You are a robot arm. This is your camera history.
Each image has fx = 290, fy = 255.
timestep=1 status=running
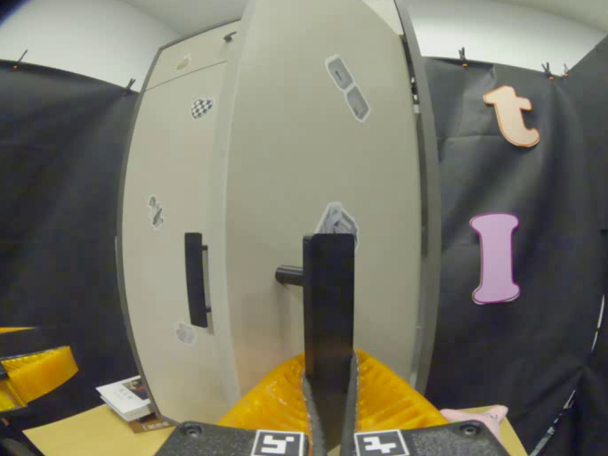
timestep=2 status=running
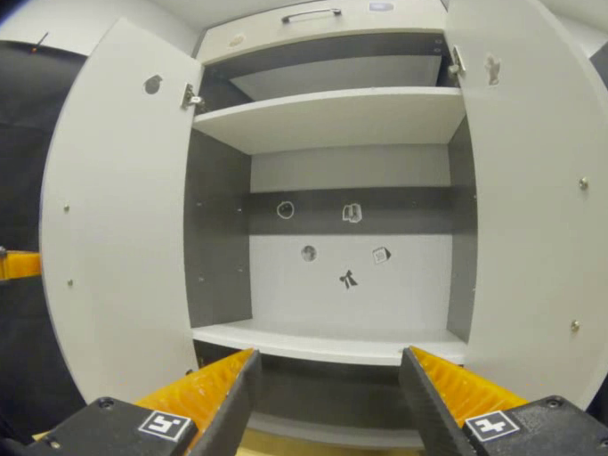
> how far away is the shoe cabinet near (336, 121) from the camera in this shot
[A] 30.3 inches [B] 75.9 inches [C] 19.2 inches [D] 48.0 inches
[C]
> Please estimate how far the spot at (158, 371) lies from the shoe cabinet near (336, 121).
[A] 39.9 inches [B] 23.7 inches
[B]
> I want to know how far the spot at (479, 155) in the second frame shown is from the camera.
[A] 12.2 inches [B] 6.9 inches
[A]
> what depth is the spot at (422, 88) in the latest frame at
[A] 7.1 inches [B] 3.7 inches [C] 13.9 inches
[C]
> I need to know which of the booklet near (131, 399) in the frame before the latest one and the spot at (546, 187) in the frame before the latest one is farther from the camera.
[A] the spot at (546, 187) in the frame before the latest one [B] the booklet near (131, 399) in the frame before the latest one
[A]
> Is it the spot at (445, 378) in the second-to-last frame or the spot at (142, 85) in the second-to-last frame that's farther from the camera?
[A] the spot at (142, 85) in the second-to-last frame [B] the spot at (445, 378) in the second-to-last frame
[B]
